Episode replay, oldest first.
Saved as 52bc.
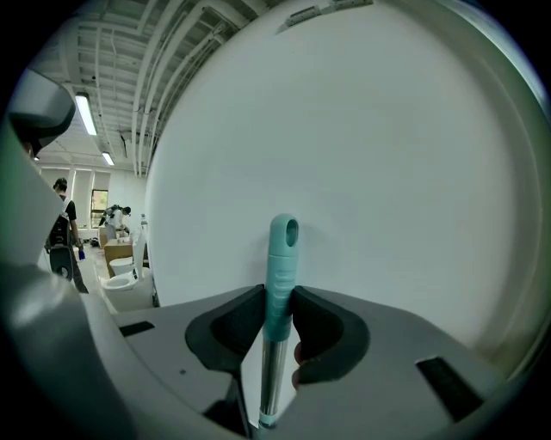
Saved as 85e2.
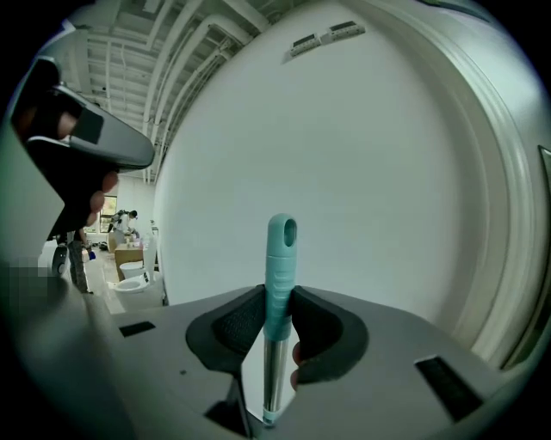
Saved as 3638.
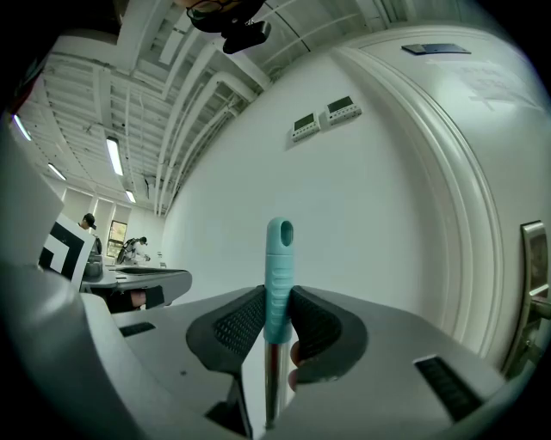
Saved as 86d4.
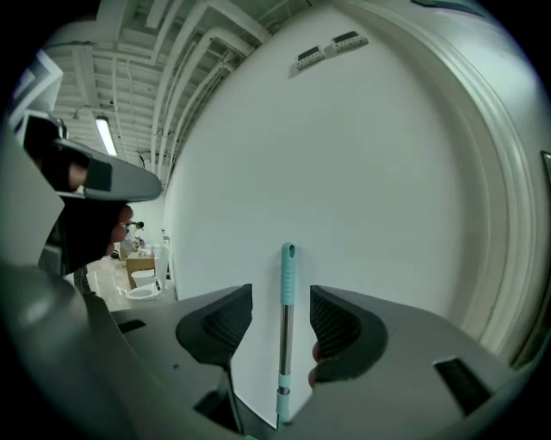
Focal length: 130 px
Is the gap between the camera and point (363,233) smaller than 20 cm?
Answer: yes
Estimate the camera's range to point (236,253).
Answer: 33.7 cm
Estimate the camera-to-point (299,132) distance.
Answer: 22.0 cm
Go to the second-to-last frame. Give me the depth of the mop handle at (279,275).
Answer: 9.7 cm
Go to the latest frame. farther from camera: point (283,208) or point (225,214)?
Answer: point (225,214)
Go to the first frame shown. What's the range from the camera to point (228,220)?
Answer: 16.6 cm
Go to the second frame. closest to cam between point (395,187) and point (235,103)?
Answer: point (395,187)
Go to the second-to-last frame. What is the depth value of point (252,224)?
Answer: 37.8 cm
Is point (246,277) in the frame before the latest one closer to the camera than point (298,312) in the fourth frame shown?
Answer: no
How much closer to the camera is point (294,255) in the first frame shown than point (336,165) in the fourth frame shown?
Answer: 7.8 cm
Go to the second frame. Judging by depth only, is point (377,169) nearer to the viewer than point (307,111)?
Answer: yes
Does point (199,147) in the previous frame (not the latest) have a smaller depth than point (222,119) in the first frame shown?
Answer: no
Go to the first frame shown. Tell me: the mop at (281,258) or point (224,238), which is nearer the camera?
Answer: the mop at (281,258)
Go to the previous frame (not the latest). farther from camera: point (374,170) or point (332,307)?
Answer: point (374,170)
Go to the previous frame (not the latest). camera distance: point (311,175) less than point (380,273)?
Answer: no
